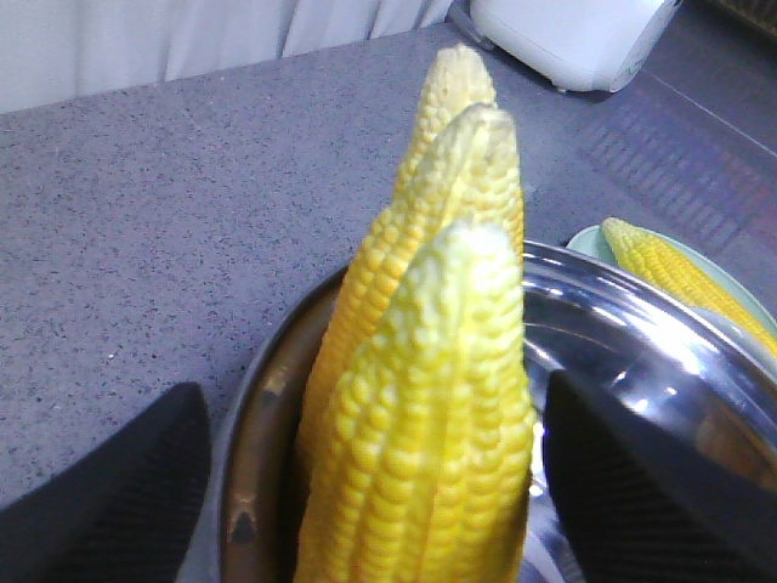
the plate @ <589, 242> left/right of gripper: right
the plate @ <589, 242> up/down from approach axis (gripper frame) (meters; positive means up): -0.086
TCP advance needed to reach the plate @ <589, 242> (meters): 0.364
